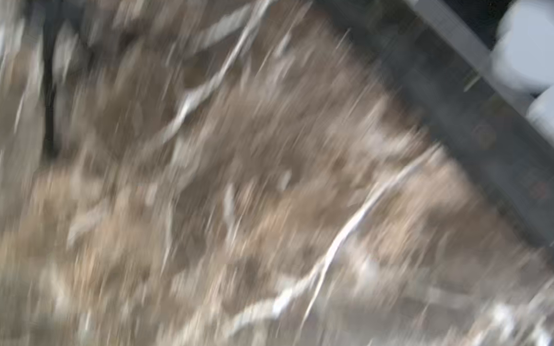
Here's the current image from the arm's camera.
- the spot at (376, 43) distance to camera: 12.5 inches
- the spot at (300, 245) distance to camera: 11.0 inches
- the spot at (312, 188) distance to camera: 11.3 inches
